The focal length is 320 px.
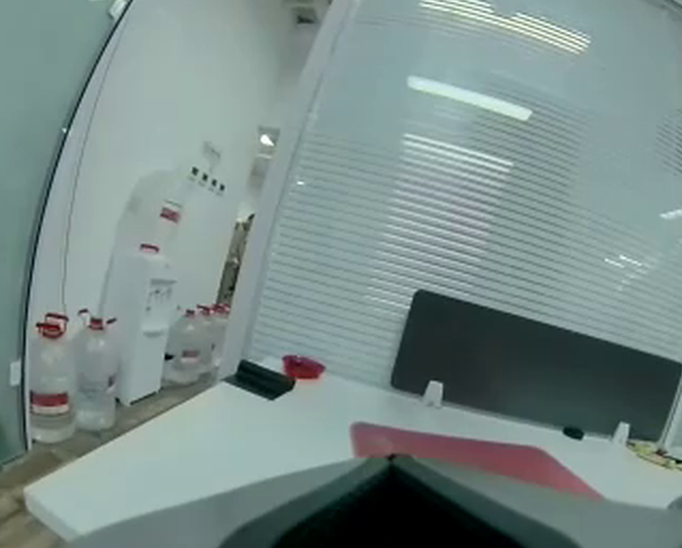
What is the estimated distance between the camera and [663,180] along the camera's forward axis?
652 millimetres

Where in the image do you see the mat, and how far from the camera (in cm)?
[467, 452], 46.7 cm

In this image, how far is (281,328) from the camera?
0.787 m

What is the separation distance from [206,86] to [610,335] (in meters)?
2.574

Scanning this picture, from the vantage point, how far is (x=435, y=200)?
750 millimetres

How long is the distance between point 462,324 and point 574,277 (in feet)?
1.070

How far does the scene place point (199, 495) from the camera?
0.264 m

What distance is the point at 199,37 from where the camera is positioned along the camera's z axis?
179.4cm

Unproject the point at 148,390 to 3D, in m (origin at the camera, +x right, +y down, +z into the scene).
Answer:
(-1.222, 0.703, 1.829)

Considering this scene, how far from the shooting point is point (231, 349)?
785 millimetres

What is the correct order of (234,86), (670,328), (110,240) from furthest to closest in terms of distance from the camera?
(234,86) → (110,240) → (670,328)

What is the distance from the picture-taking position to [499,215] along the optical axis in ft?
2.373

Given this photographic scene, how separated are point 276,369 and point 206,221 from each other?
82.76 inches

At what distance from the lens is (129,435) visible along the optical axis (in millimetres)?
319

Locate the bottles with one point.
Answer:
[75,379]

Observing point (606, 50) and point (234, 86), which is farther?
point (234, 86)

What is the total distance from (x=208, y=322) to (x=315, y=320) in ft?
6.066

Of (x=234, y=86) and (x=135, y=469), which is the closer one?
(x=135, y=469)

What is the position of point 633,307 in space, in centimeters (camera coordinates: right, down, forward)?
(77.1, 7.4, 64.9)
